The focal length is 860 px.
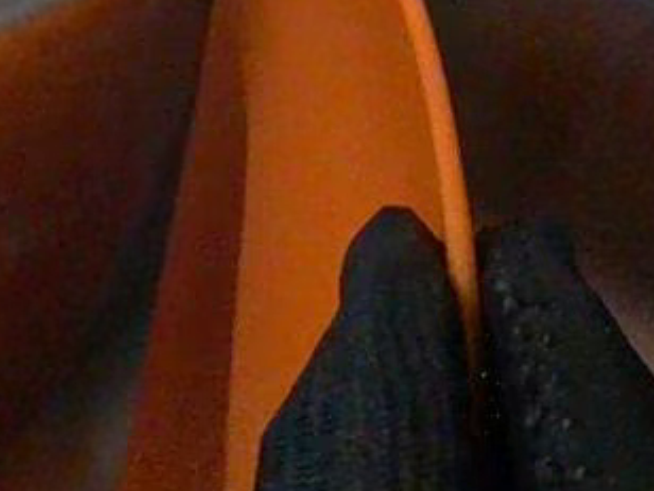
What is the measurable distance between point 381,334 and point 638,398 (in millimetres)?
21

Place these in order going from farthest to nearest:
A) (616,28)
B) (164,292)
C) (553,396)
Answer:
(616,28), (164,292), (553,396)

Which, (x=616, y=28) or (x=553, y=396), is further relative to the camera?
(x=616, y=28)

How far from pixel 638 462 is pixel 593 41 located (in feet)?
0.853

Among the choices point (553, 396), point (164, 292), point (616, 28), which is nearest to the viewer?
point (553, 396)

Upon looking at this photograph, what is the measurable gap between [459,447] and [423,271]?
0.067 ft

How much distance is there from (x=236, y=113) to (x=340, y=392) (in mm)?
156

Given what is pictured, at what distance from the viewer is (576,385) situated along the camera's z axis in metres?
0.066

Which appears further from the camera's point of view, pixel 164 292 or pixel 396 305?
pixel 164 292

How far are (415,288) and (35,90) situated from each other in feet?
0.435

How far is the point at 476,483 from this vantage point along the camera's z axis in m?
0.063

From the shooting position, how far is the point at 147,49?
207 mm

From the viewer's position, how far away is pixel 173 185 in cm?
23.7

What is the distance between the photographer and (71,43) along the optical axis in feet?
0.615

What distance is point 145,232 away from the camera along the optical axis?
236 mm

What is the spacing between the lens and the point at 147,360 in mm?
249

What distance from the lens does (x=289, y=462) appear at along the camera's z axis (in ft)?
0.212

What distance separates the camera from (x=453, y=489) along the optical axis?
0.199 ft

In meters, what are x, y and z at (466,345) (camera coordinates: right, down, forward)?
(0.013, 0.009, 0.076)

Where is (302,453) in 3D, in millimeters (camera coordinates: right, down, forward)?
(-2, 15, 64)

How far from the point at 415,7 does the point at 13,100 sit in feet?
0.338

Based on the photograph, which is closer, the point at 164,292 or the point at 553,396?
the point at 553,396

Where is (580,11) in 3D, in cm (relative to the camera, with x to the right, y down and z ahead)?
(9.0, -8.3, 28.9)
